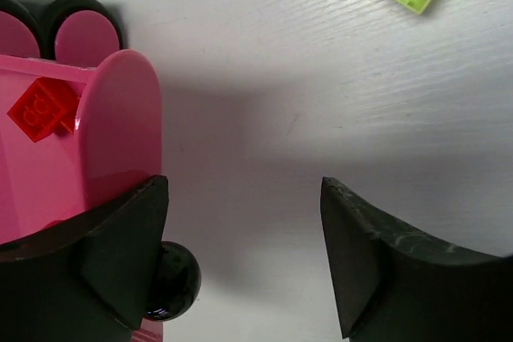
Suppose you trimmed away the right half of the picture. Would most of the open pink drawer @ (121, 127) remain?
yes
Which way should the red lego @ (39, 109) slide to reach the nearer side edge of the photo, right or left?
left
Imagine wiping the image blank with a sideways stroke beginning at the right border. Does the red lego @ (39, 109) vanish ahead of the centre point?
no
